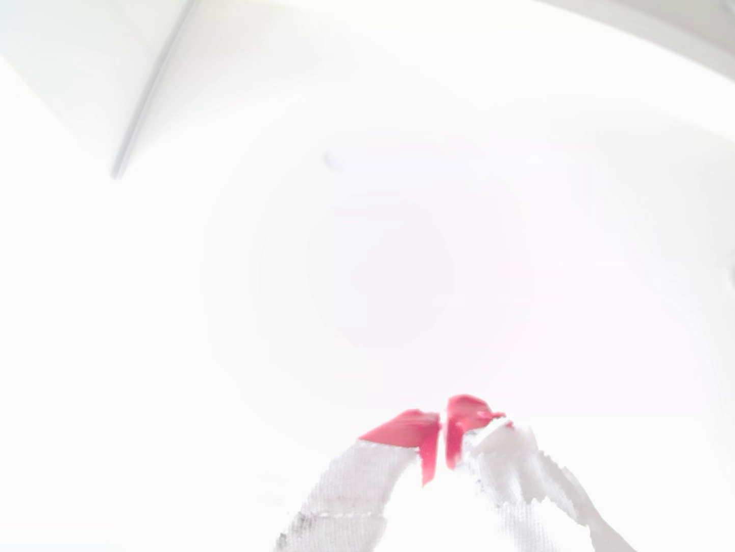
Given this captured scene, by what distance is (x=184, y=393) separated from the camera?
259 millimetres

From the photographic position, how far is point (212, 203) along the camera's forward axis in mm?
267

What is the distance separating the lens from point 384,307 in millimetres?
263

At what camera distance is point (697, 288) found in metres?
0.27

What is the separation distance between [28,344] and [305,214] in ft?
0.49

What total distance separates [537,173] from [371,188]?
0.07 m

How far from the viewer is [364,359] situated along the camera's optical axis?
261mm

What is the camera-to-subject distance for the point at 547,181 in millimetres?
270

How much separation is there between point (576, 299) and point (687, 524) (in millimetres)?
131

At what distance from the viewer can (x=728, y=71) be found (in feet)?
0.85

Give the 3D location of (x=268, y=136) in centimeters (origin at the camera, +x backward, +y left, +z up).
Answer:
(-27.0, 4.4, 6.2)

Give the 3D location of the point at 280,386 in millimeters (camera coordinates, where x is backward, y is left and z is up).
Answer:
(-259, 36, -46)

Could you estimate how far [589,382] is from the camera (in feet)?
0.85

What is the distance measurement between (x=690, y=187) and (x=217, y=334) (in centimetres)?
23.2

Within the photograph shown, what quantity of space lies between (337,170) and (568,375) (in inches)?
5.27

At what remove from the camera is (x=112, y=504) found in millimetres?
256

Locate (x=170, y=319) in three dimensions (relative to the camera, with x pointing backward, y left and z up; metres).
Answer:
(-0.262, 0.086, -0.019)

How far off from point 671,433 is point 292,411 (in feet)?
0.57
